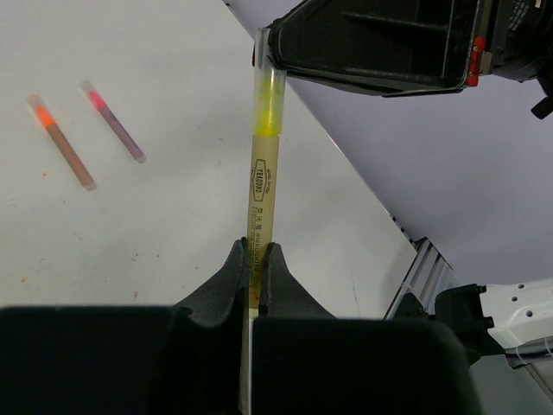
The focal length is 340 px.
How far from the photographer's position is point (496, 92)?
1.832 ft

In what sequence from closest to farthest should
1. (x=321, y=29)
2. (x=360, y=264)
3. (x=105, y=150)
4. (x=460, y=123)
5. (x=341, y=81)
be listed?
(x=321, y=29) < (x=341, y=81) < (x=105, y=150) < (x=360, y=264) < (x=460, y=123)

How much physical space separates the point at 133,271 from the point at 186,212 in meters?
0.099

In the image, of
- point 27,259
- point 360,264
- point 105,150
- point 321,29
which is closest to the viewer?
point 321,29

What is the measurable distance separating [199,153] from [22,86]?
208 mm

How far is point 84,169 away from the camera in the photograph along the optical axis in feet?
1.174

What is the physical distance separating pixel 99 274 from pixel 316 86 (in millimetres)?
581

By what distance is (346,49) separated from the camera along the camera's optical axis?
135 mm

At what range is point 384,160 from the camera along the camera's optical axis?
2.336 ft

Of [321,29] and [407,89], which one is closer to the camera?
[321,29]

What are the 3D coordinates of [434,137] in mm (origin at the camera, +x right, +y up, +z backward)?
(302, 137, -640)

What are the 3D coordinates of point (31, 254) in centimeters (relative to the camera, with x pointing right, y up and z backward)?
(-21.7, -4.0, -29.7)

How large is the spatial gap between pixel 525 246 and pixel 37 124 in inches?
31.08

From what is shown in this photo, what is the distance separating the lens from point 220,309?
77 millimetres

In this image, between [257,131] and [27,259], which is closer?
[257,131]

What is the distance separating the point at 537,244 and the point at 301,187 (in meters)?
0.452

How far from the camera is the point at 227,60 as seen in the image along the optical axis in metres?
0.617

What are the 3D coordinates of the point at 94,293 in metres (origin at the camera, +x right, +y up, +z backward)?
(-0.168, -0.078, -0.312)

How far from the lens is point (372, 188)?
0.753m

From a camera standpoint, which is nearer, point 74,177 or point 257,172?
point 257,172

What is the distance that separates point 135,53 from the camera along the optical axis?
0.487 metres

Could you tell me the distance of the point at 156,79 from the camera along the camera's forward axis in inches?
19.23

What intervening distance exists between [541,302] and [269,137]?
407mm
